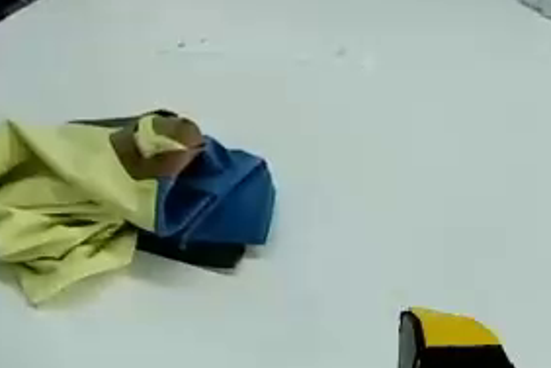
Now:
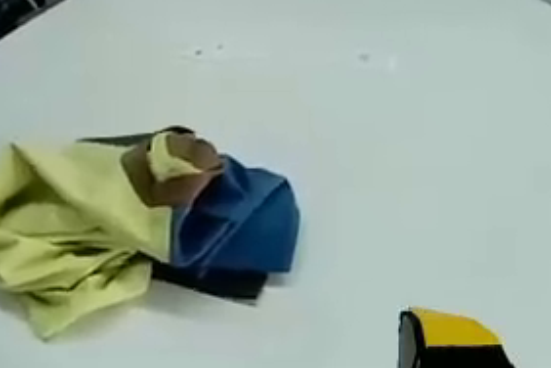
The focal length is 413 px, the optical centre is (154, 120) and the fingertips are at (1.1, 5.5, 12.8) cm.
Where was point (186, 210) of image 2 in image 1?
[171, 183]
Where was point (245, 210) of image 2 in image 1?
[225, 185]
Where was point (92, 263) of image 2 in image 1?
[81, 234]
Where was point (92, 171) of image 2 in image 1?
[84, 148]
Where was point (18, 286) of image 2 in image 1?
[11, 256]
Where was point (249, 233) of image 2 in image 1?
[228, 207]
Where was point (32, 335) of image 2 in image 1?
[23, 302]
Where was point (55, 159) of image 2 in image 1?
[49, 136]
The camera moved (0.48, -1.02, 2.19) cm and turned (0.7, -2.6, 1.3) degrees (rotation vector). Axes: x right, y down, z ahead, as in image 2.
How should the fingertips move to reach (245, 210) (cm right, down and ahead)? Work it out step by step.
In image 1: (225, 185)
Lens distortion: too large to triangulate
Depth ≈ 26.2 cm
Right of the camera ≈ 6.0 cm
Down from the camera ≈ 5.9 cm
Offset = (right, down, depth) − fingertips = (6.0, 5.9, 26.2) − (1.1, 5.5, 12.8) = (4.9, 0.4, 13.4) cm
Is that point where the fingertips would close? no
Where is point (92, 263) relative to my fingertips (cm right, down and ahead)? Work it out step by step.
In image 1: (81, 234)
Lens distortion: too large to triangulate
Depth ≈ 26.4 cm
Right of the camera ≈ -4.2 cm
Down from the camera ≈ 9.6 cm
Offset = (right, down, depth) − fingertips = (-4.2, 9.6, 26.4) − (1.1, 5.5, 12.8) = (-5.3, 4.1, 13.6) cm
Is that point where the fingertips would close? no
